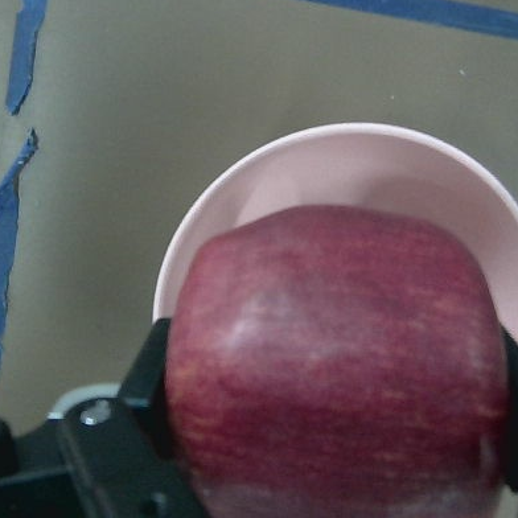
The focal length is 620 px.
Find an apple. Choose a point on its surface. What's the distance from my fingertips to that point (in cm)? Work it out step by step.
Where the fingertips would meet: at (322, 348), depth: about 15.9 cm
Apple: at (336, 382), depth: about 11.0 cm
Ahead = object depth - fingertip depth = 11.0 - 15.9 = -4.9 cm
Right of the fingertips: about -0.1 cm
Down from the fingertips: about -0.6 cm
Distance = sqrt(ahead^2 + right^2 + down^2) = sqrt((-4.9)^2 + (-0.1)^2 + (-0.6)^2) = 4.9 cm
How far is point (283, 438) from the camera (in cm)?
11.0
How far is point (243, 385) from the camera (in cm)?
11.0
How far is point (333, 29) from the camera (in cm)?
22.8
